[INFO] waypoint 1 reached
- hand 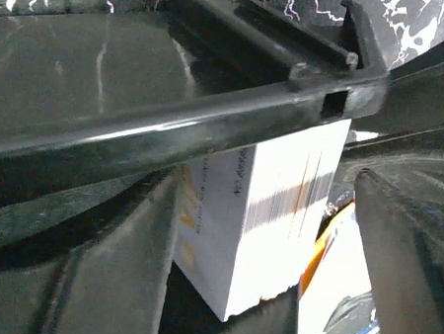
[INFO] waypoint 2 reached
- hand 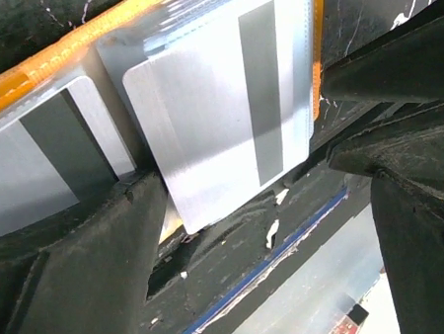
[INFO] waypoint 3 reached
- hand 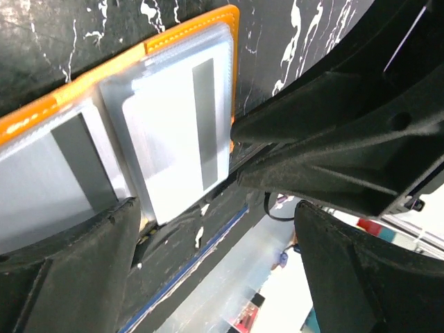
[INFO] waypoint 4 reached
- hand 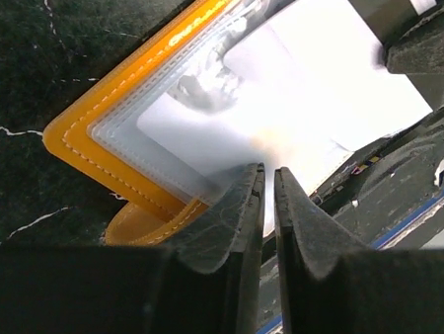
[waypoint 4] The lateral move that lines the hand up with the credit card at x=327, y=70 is 2 cm right.
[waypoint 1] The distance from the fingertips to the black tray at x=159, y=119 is 7 cm.
